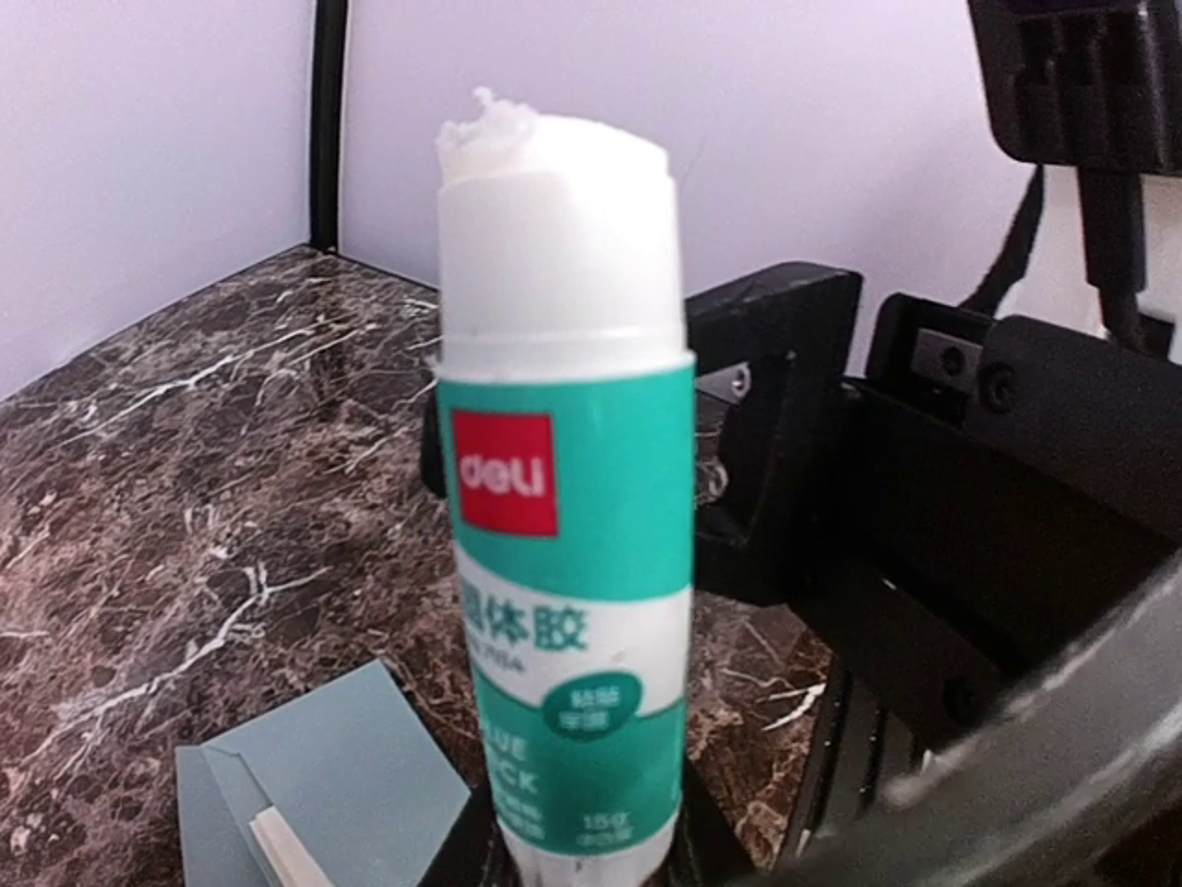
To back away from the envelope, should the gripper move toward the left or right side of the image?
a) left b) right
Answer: b
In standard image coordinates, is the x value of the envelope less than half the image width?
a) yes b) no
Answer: a
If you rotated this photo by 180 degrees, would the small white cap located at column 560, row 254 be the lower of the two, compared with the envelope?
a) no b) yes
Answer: b
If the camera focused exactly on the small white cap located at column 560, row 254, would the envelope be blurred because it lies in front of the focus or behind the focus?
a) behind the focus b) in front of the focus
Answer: a
